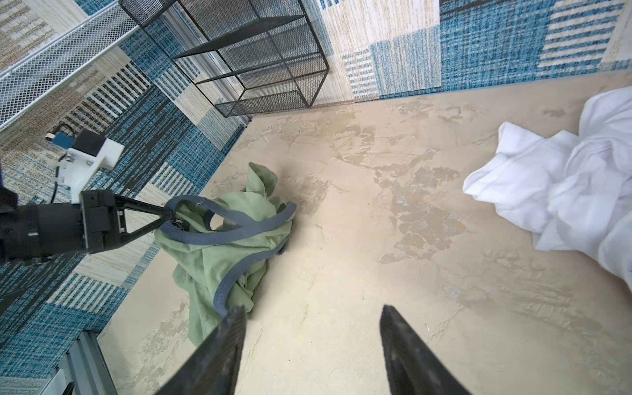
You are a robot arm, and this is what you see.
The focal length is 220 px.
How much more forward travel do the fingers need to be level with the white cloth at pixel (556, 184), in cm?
Still 14.3 cm.
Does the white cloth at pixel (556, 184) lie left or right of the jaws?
The white cloth at pixel (556, 184)? right.
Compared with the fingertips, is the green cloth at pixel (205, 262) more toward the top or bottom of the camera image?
The green cloth at pixel (205, 262) is closer to the top edge than the fingertips.
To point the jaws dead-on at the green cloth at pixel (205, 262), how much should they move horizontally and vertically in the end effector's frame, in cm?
It's 15.4 cm left and 14.2 cm down in the gripper's frame.
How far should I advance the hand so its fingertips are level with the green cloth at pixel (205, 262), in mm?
Approximately 190 mm.
